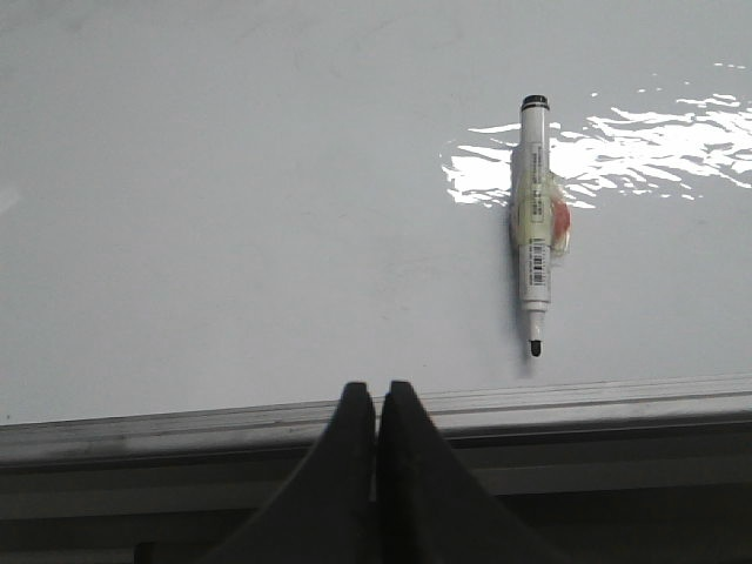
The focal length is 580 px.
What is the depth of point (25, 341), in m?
0.32
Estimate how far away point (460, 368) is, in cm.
29.7
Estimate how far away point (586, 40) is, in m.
0.35
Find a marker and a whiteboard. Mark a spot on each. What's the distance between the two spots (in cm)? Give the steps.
Marker: pixel (531, 210), depth ≈ 29.4 cm
Whiteboard: pixel (254, 193), depth ≈ 33.7 cm
Difference across the image ≈ 15.0 cm
Depth difference = 33.7 - 29.4 = 4.3 cm
Distance = √(difference across the image² + depth difference²) = √(15.0² + 4.3²) = 15.6 cm
